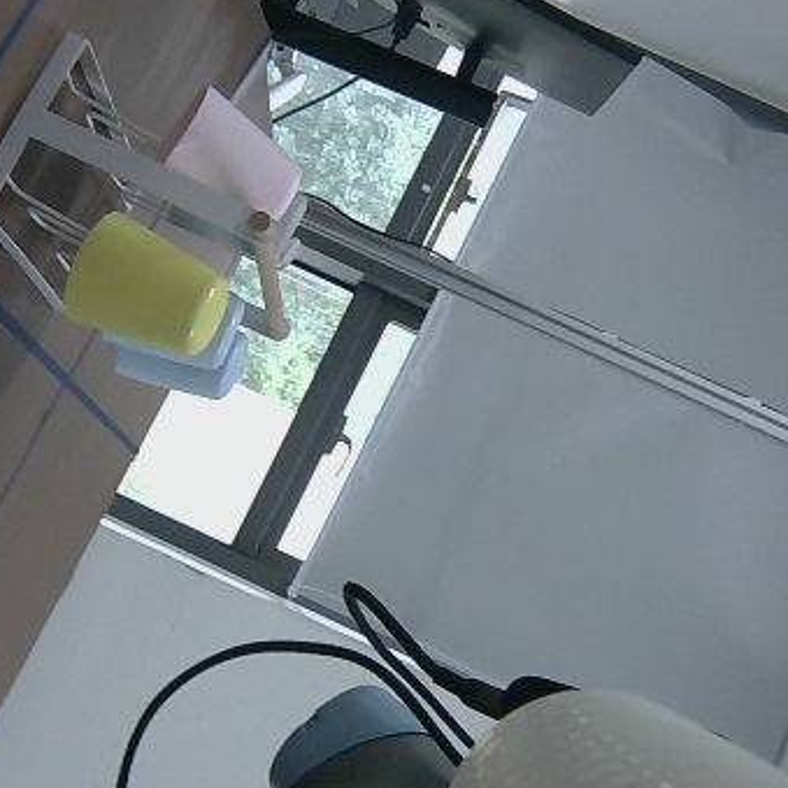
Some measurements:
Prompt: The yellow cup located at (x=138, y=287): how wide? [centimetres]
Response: about 6.5cm

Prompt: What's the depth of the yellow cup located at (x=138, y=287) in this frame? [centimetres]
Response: about 66.0cm

